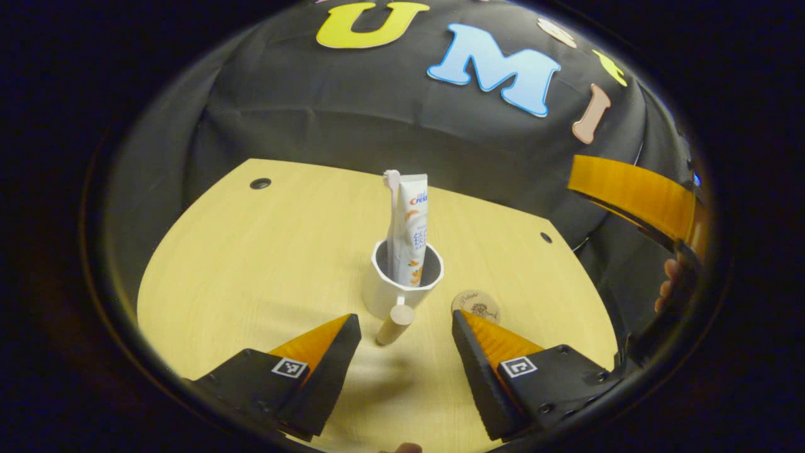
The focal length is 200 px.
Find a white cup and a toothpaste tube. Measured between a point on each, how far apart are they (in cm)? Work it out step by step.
White cup: at (381, 291), depth ≈ 21.5 cm
Toothpaste tube: at (412, 199), depth ≈ 18.5 cm
Gap across the image ≈ 11.5 cm
Depth gap = 21.5 − 18.5 = 3.0 cm
Straight-line distance = √(gap across the image² + depth gap²) = √(11.5² + 3.0²) = 11.9 cm
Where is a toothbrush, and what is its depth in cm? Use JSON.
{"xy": [390, 175], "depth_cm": 18.7}
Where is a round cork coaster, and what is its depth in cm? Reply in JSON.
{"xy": [473, 301], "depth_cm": 32.4}
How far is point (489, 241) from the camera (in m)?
0.482
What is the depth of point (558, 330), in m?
0.297
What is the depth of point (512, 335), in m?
0.092
